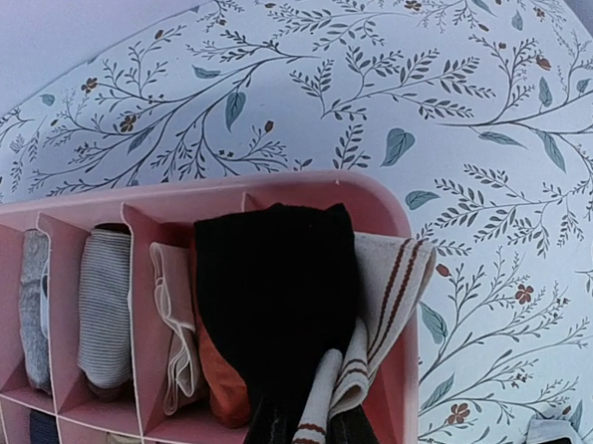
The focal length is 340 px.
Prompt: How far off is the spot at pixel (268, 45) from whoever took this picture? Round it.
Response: 24cm

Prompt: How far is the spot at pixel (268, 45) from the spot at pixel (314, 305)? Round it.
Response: 23cm

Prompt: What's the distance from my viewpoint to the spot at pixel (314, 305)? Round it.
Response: 8cm

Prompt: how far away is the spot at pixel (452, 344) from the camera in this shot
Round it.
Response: 19cm

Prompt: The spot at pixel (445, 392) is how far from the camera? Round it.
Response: 18cm

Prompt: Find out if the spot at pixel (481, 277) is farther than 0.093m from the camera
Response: yep

